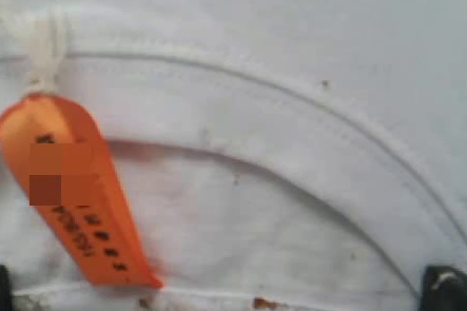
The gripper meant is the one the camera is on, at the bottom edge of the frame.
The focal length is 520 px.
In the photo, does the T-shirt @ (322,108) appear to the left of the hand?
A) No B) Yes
A) No
